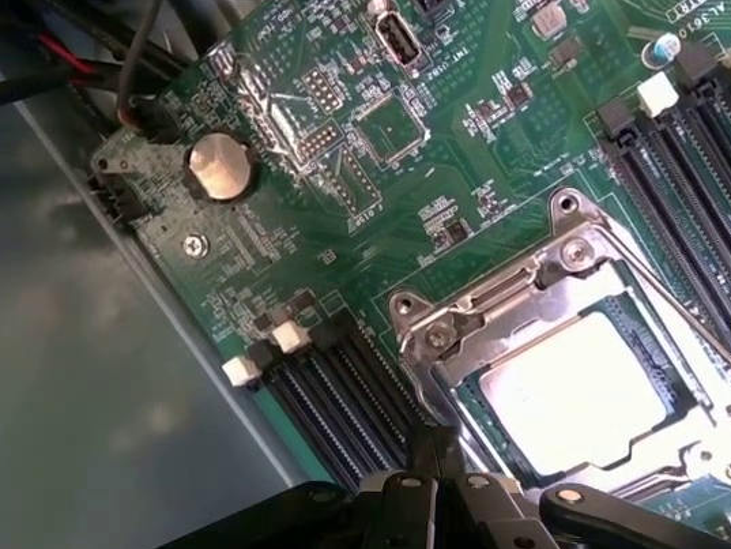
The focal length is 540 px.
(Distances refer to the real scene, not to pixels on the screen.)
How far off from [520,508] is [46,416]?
104 millimetres

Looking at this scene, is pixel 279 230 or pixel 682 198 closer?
pixel 682 198

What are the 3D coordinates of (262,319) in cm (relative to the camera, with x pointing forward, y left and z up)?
(17.6, 3.4, -1.5)

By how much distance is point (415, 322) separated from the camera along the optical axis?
161mm

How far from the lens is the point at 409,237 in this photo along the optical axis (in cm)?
16.1

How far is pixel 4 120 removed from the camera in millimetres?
162

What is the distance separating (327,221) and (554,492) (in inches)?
3.91

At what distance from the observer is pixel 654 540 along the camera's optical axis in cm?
8.2

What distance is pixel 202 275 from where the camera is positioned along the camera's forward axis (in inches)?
7.04

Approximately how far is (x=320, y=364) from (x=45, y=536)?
0.273 feet

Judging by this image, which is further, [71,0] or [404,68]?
[71,0]

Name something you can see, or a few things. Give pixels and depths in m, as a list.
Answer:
- metal-framed socket (569,352): 0.149 m
- green motherboard (365,121): 0.156 m

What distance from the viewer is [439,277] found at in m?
0.161

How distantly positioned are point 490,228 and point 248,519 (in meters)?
0.101

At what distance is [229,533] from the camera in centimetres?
8.9

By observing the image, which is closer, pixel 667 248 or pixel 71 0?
pixel 667 248

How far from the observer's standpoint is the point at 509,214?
152mm

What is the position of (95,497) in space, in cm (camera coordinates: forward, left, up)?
(12.1, 6.0, -5.0)
